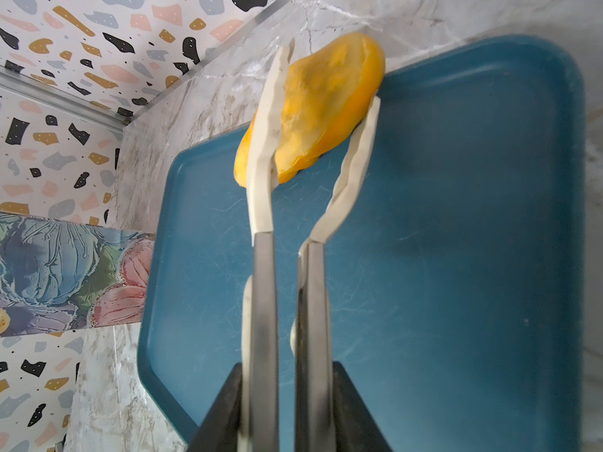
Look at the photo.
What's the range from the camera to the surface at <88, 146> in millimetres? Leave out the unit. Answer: 614
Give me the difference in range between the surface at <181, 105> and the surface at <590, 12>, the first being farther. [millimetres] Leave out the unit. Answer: 280
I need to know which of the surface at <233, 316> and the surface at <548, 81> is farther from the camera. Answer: surface at <233, 316>
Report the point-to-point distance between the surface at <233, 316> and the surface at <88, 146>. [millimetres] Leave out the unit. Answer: 654
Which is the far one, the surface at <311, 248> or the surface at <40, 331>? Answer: surface at <40, 331>
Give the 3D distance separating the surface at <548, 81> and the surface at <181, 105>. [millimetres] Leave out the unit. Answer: 417
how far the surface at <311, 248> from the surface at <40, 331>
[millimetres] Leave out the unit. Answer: 333
